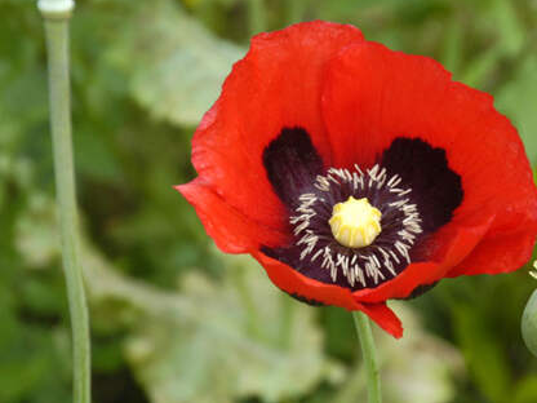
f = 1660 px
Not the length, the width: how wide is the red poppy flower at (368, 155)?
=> About 4 inches
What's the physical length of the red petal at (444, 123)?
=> About 3 inches
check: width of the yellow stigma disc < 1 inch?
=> Yes
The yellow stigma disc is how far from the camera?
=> About 20 inches
